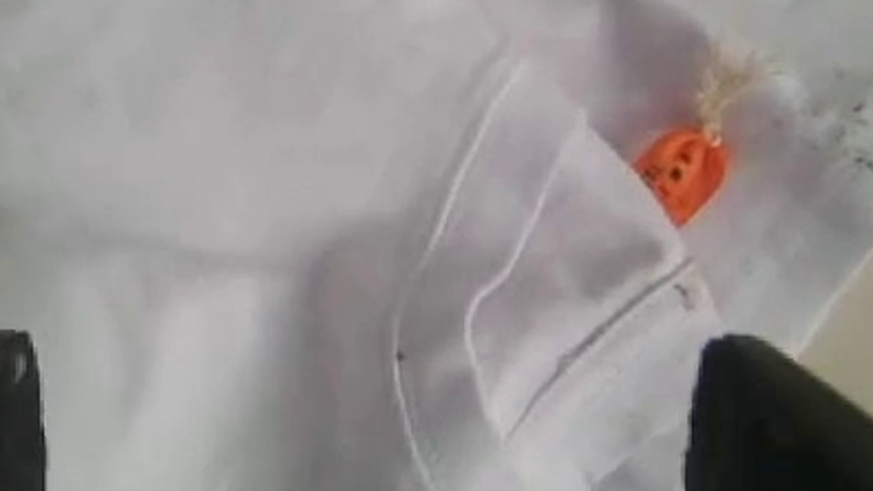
Determine the physical width of the orange tag. I need it in cm. A rough figure will do.
Around 2 cm across.
